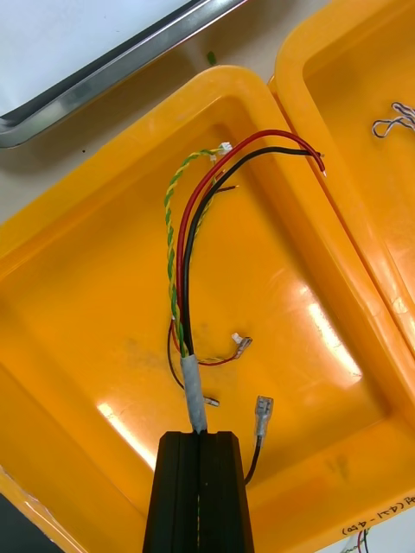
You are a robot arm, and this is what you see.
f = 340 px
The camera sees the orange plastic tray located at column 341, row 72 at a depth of 9.2 inches.
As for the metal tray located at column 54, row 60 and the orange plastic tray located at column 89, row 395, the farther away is the orange plastic tray.
